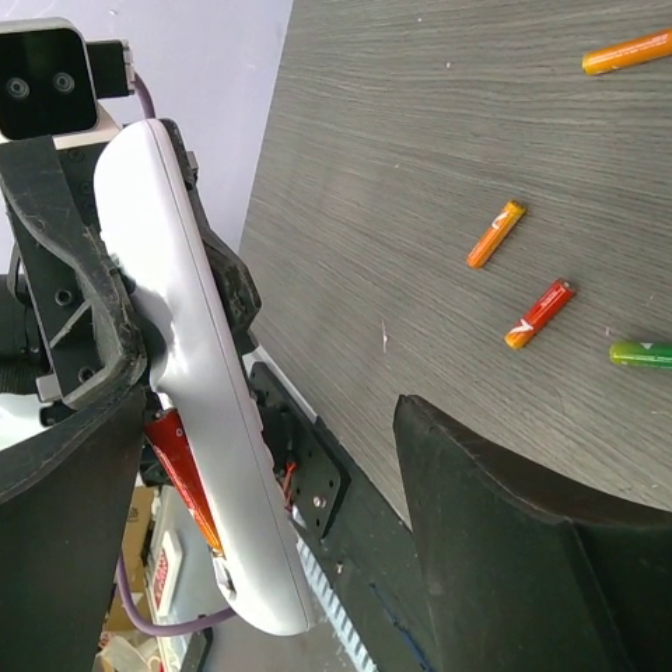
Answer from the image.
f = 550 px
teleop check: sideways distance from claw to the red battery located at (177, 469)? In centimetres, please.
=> left: 2.4 centimetres
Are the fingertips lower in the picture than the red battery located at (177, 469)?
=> no
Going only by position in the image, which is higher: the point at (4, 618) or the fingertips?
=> the fingertips
